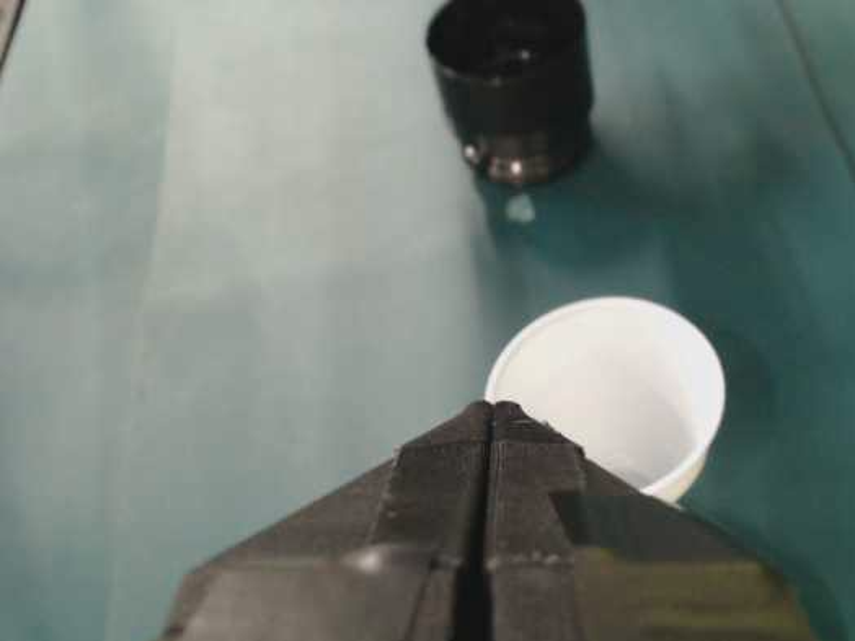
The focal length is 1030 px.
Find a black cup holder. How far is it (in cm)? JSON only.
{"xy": [509, 83], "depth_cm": 43.5}
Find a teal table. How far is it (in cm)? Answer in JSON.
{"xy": [247, 327], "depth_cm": 47.3}
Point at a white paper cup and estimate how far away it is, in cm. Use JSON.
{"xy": [612, 393], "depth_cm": 37.9}
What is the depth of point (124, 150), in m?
0.564
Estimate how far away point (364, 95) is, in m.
0.556
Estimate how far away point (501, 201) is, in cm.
49.2
